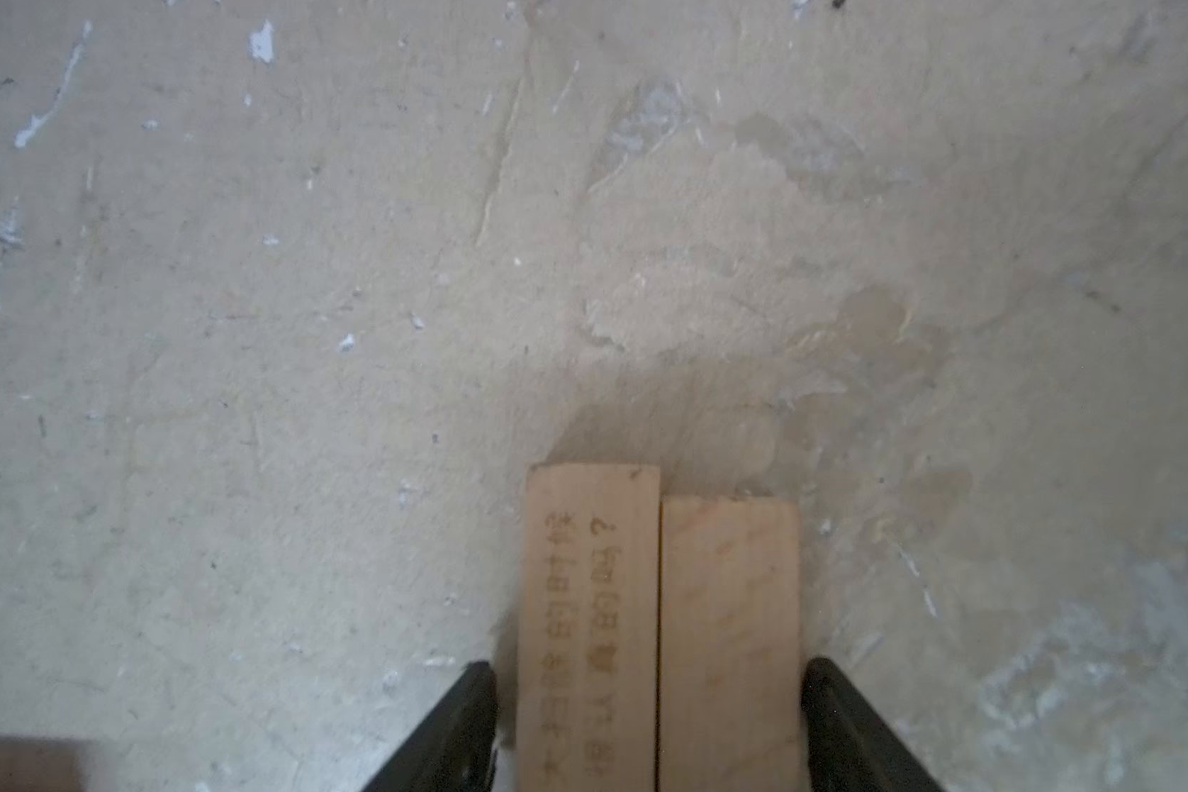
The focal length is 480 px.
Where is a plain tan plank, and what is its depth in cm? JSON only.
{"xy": [731, 542], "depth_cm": 8.6}
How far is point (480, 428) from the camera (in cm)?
10.1
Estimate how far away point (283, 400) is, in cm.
10.2
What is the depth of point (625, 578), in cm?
8.6
